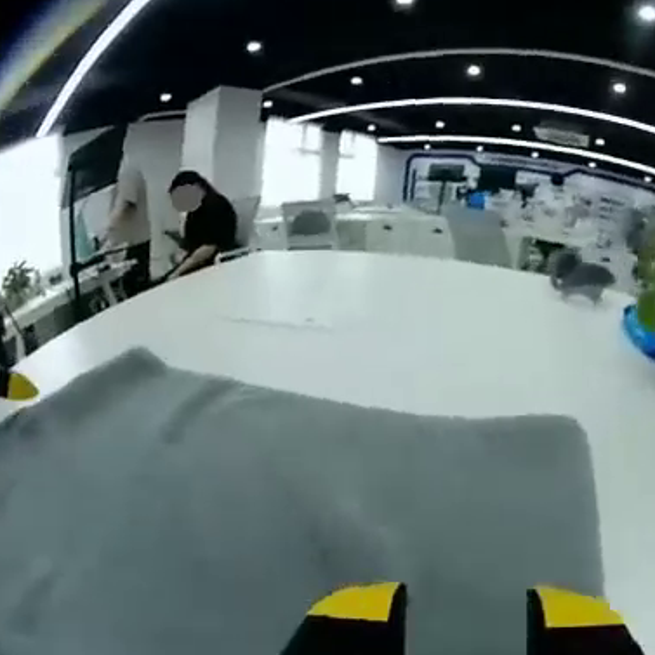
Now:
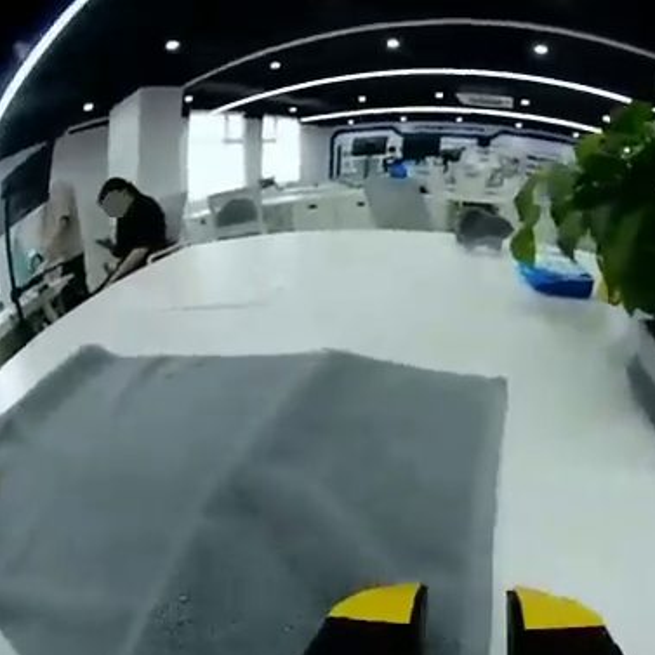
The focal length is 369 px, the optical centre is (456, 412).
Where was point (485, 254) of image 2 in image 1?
[582, 304]
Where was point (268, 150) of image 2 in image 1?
[344, 165]
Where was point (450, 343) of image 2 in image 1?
[576, 416]
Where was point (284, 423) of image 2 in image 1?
[388, 507]
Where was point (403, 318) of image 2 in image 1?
[518, 376]
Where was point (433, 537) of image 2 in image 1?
out of view
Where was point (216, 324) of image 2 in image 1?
[292, 348]
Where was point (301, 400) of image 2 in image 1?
[409, 476]
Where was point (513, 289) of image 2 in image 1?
[616, 348]
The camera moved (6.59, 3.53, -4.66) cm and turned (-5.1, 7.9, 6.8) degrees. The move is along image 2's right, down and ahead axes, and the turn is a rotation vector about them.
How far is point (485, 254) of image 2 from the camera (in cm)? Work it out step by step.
Same point in image 1: (582, 304)
Lens distortion: too large to triangulate
Estimated depth ≈ 70.2 cm
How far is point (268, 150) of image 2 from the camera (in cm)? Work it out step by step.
Same point in image 1: (344, 165)
Lens distortion: too large to triangulate
Estimated depth ≈ 379.4 cm
